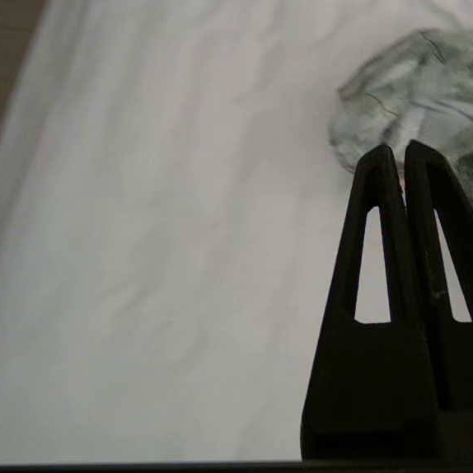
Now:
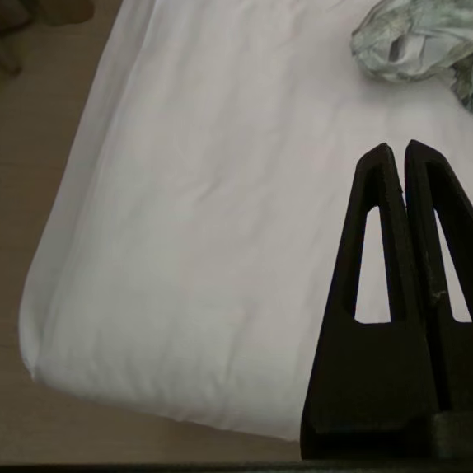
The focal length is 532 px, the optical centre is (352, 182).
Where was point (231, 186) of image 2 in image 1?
[160, 296]
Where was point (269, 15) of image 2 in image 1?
[232, 49]
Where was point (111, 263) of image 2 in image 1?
[7, 385]
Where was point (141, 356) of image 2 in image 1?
out of view
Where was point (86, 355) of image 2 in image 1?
out of view
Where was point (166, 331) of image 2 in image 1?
hidden
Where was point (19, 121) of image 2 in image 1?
out of view
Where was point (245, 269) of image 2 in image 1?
[167, 409]
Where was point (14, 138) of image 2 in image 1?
out of view
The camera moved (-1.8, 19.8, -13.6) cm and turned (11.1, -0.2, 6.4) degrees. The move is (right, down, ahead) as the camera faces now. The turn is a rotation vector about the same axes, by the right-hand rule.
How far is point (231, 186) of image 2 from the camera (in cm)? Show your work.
Same point in image 1: (160, 296)
Lens distortion: small
With the camera's turn undone = (160, 296) rotated by (-11.1, 0.2, -6.4) degrees = (170, 432)
Parallax in y = 432 - 186 = 246 px
Pixels from centre = 432 - 182 = 250 px
Depth = (focal length × move down - pixels from centre × move ahead) / parallax = (532 × 19.8 - 250 × (-13.6)) / 246 = (10533.6 - (-3400)) / 246 = 13933.6 / 246 = 56.6 cm
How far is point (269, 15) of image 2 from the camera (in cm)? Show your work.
Same point in image 1: (232, 49)
Lens distortion: small
With the camera's turn undone = (232, 49) rotated by (-11.1, 0.2, -6.4) degrees = (229, 168)
Parallax in y = 168 - 15 = 153 px
Pixels from centre = 168 - 182 = -14 px
Depth = (focal length × move down - pixels from centre × move ahead) / parallax = (532 × 19.8 - (-14) × (-13.6)) / 153 = (10533.6 - 190.4) / 153 = 10343.2 / 153 = 67.6 cm
